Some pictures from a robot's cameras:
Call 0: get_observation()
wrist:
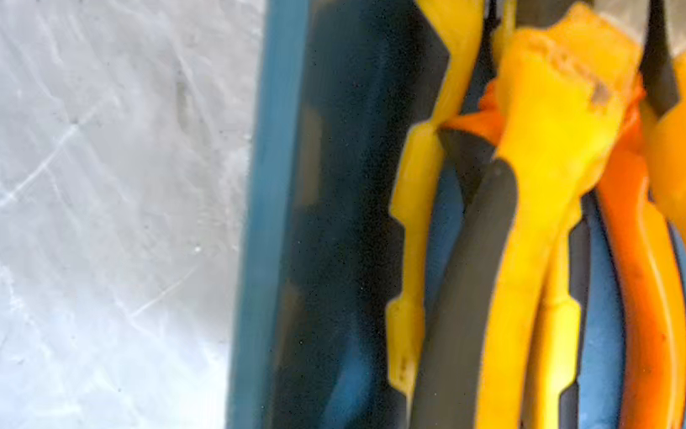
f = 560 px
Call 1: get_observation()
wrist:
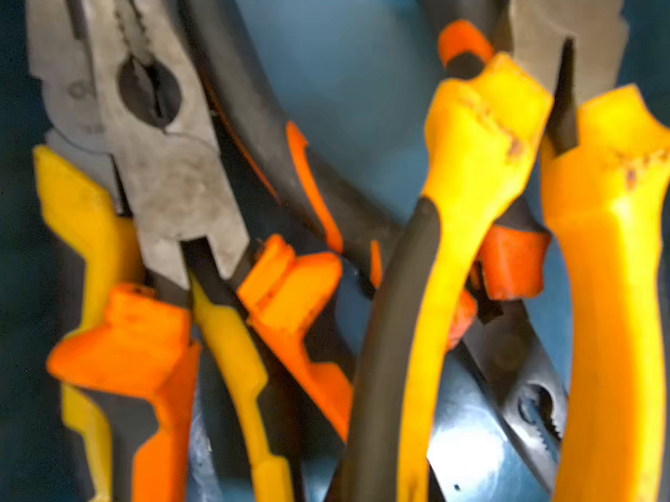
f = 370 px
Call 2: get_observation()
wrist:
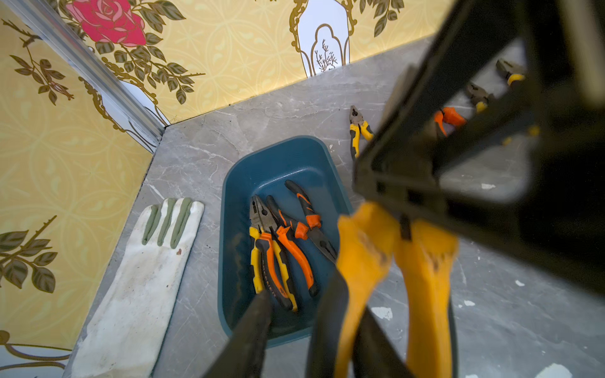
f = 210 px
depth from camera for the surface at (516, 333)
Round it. ~20 cm
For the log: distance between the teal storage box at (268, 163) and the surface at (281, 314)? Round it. ~21 cm
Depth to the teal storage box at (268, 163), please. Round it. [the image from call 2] ~35 cm
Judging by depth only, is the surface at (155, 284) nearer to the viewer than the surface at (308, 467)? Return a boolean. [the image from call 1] true
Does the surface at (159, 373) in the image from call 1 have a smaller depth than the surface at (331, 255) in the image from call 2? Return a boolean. true
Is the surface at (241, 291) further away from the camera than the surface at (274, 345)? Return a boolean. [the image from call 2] true
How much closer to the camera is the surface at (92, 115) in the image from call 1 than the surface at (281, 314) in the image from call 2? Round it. 18 cm
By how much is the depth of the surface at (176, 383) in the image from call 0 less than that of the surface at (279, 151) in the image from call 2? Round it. 19 cm
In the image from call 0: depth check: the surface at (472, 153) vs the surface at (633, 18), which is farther the surface at (472, 153)
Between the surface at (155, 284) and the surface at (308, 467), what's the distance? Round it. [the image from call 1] ~7 cm
